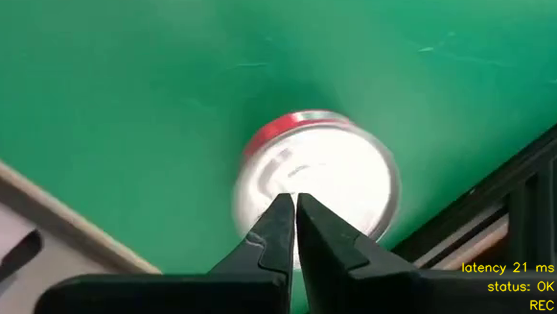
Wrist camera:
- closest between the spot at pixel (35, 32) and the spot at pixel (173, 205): the spot at pixel (35, 32)
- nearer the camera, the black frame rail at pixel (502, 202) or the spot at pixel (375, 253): the spot at pixel (375, 253)
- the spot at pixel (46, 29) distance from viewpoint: 15 cm
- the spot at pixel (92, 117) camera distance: 17 cm
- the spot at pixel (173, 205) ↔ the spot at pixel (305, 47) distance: 13 cm
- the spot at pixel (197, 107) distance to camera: 17 cm
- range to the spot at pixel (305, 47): 17 cm
